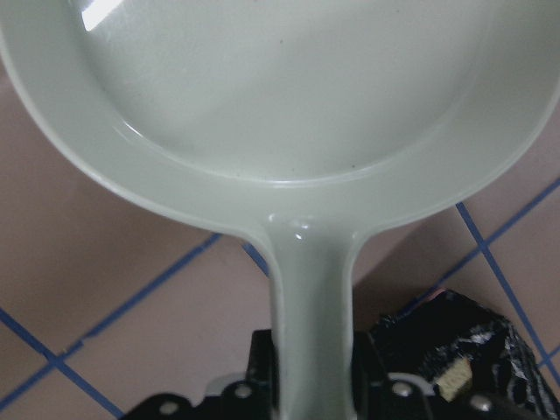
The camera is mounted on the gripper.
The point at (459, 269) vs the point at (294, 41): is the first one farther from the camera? yep
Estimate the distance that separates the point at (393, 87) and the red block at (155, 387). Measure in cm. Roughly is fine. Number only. not visible
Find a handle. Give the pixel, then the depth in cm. (311, 297), 15 cm
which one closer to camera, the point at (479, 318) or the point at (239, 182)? point at (239, 182)
